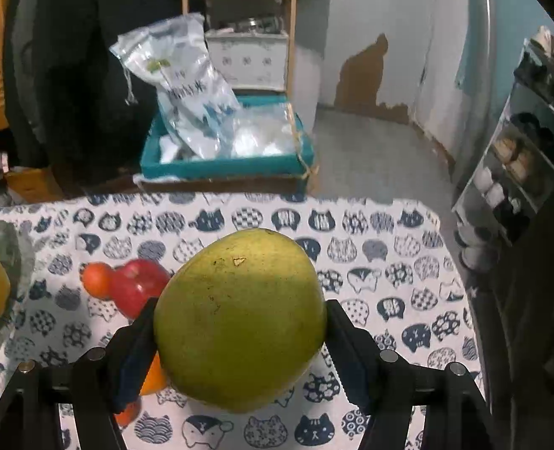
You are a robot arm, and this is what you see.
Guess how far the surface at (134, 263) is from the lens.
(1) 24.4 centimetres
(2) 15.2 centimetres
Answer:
1
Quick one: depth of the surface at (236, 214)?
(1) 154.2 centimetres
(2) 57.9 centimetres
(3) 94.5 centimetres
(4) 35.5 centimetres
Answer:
4
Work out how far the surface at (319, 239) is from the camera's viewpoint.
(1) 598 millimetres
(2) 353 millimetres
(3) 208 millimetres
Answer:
2
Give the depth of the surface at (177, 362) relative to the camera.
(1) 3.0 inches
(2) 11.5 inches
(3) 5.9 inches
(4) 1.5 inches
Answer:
1
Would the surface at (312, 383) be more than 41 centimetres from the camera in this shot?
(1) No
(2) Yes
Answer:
1
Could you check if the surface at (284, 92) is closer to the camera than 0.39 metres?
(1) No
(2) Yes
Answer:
1
